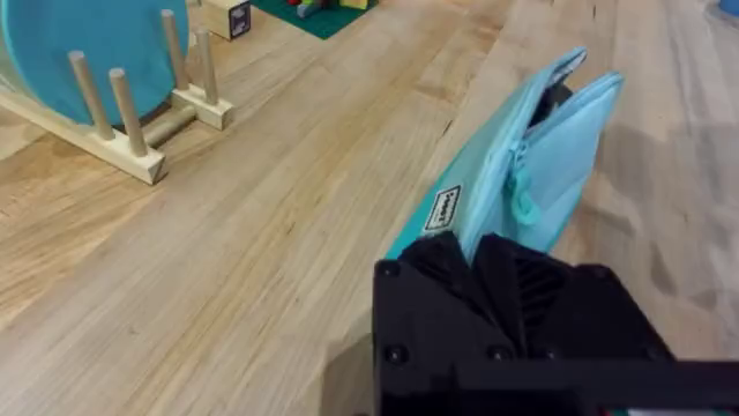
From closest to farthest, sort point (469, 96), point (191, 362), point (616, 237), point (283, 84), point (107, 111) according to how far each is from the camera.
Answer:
1. point (191, 362)
2. point (107, 111)
3. point (616, 237)
4. point (283, 84)
5. point (469, 96)

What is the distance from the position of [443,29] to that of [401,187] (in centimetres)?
26.0

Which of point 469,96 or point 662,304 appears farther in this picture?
point 469,96

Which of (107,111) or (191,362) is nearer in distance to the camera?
(191,362)

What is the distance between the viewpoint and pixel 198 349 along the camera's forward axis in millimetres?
210

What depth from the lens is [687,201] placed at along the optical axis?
36.3 centimetres

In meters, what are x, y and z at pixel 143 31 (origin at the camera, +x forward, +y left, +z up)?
(0.266, 0.141, 0.114)

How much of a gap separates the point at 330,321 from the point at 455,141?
195 mm

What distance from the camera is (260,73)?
36.0 centimetres

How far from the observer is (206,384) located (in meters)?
0.201

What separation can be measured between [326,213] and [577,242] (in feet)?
0.605

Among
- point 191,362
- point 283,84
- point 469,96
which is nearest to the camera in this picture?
point 191,362

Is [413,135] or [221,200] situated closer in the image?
[221,200]

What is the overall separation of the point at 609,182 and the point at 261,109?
29.6cm

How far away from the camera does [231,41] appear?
1.249 ft

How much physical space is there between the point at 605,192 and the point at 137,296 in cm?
34.8

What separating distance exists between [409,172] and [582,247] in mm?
137

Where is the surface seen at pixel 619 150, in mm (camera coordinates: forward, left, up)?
(392, -236, 57)

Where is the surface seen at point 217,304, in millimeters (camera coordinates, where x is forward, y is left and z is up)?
(226, 80, -49)

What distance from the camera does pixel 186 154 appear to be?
0.943ft

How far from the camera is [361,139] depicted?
332 mm

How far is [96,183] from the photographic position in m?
0.259

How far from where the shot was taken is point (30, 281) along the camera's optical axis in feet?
0.705
